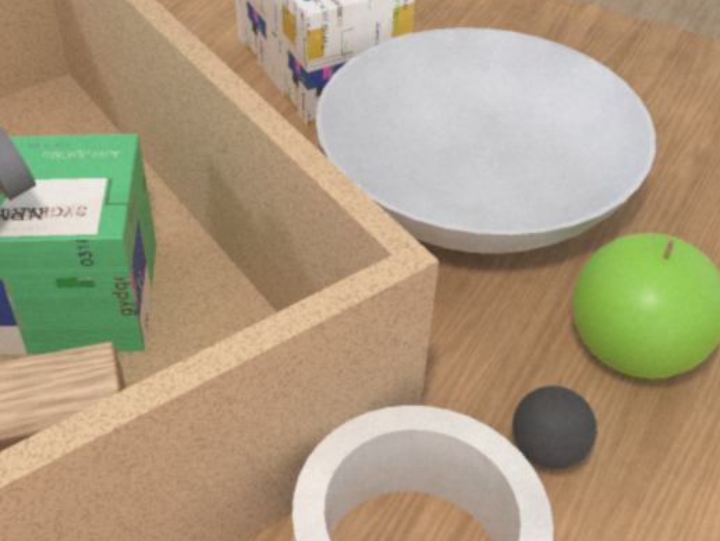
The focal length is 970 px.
Q1. How far from the camera would you say the bowl at column 486, row 137 is?
A1. 61.7 cm

Q2. The box at column 314, row 2 is how far from the camera?
A2. 57.7 cm

Q3. What's the distance from my viewpoint to the block at column 2, row 405?
A3. 39.7 cm

Q4. Depth to point column 510, row 60, please.
A4. 61.9 cm

